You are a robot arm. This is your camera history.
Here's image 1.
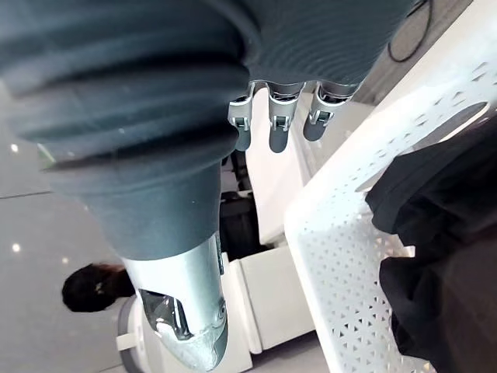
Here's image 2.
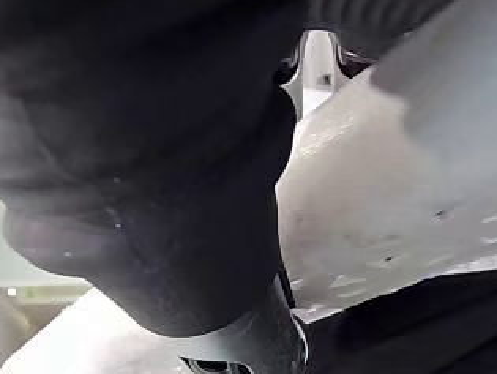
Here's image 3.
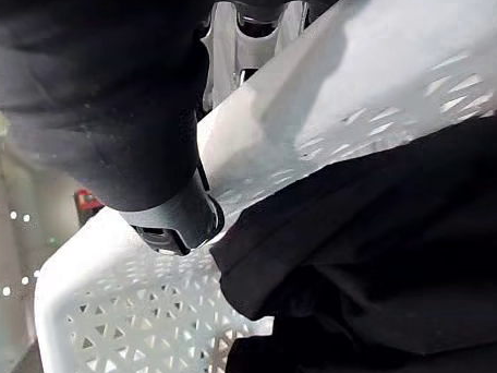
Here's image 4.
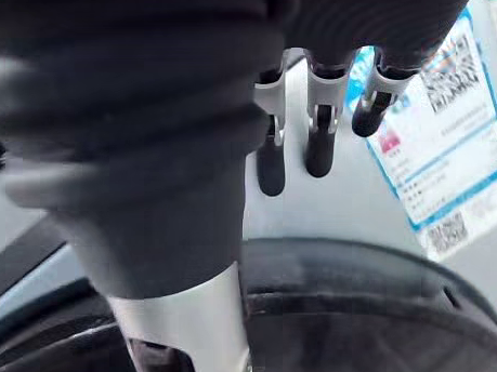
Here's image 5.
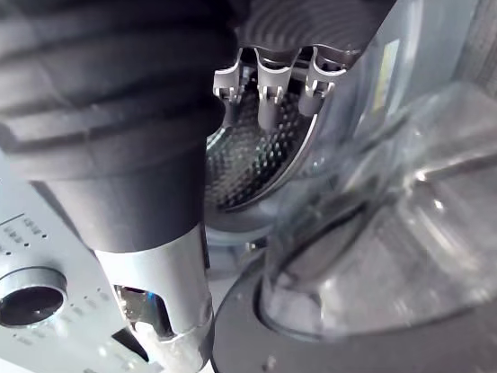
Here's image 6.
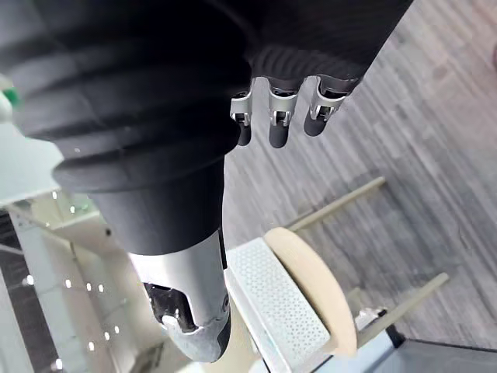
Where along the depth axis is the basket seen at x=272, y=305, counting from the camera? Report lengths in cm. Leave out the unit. 65.4
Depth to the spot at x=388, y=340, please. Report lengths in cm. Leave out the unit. 91.2
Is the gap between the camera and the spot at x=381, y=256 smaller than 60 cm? nope
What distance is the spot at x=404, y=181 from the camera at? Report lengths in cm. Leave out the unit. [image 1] 17.2
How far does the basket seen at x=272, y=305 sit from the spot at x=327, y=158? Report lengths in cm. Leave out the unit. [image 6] 60.6
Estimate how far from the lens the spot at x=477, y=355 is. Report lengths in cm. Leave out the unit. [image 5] 8.7
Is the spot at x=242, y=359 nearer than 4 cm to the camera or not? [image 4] nope
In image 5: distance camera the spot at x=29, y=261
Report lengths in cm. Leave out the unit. 23.1
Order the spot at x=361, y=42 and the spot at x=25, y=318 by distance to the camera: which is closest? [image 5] spot at x=361, y=42
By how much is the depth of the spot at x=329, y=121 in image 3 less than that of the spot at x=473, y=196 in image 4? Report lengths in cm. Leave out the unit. 12.5
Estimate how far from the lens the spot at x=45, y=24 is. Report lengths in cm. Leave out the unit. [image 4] 4.6
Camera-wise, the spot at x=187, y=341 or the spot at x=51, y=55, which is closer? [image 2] spot at x=51, y=55
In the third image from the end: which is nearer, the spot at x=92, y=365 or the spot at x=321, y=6 spot at x=321, y=6
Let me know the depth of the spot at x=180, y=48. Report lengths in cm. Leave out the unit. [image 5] 5.0
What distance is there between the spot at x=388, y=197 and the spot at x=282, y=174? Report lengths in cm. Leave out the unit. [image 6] 52.3
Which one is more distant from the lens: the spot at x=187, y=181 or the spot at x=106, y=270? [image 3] spot at x=106, y=270
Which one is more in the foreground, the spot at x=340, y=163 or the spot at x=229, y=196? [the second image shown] spot at x=229, y=196
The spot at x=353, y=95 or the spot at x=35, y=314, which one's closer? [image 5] spot at x=35, y=314
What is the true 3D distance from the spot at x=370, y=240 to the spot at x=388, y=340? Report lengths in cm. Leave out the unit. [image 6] 39.7
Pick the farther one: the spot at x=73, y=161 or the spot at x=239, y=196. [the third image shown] spot at x=239, y=196
